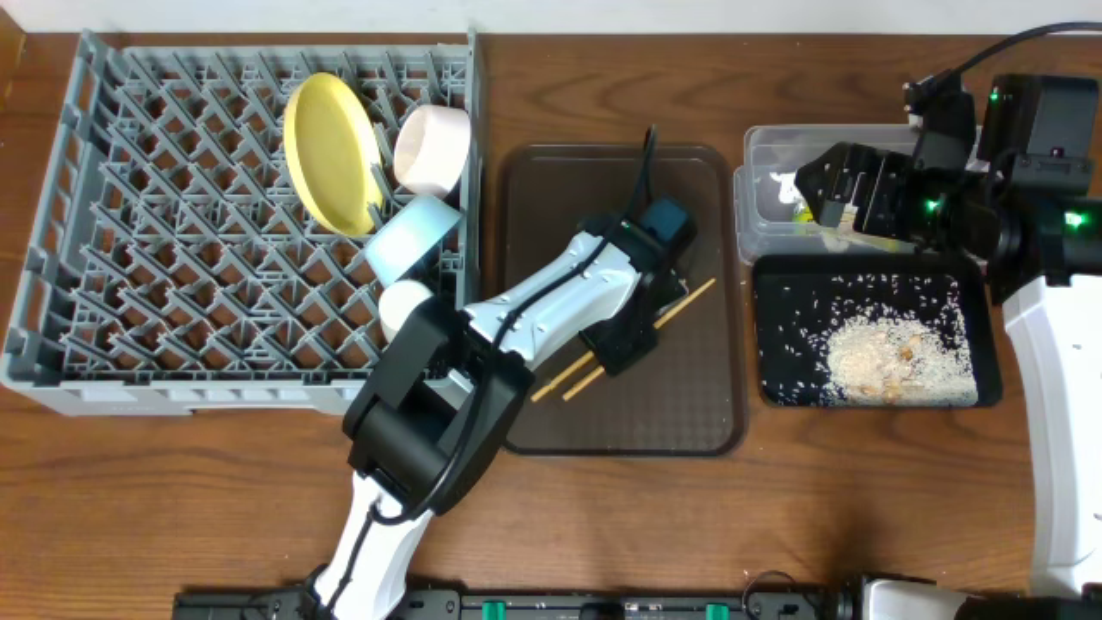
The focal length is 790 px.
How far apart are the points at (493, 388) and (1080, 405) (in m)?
0.33
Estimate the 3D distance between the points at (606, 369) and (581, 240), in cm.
23.9
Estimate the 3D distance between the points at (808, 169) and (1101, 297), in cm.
27.6
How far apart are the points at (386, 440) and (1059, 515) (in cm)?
39.6
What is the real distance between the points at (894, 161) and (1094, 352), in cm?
22.7
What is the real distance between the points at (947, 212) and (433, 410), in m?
0.40
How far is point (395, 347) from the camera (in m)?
0.51
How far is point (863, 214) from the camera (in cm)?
61.8
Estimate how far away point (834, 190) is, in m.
0.62
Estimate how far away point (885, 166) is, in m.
0.61
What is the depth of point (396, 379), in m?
0.52
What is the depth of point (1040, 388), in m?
0.46
